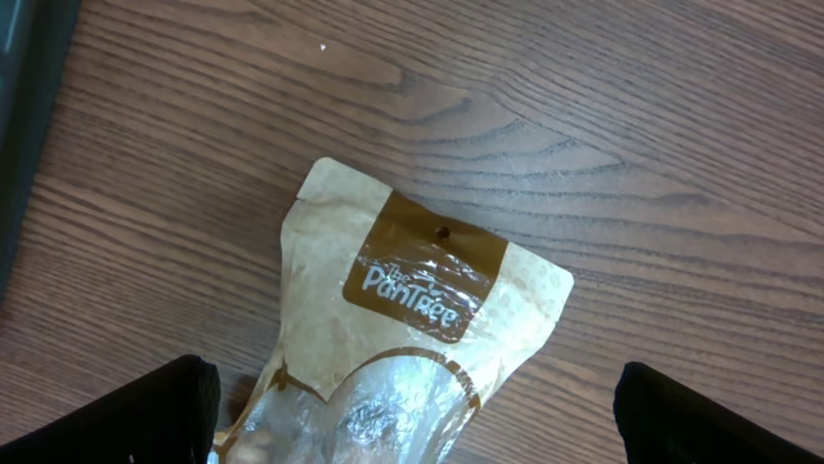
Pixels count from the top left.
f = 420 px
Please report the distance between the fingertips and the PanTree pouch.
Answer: About 122 mm.
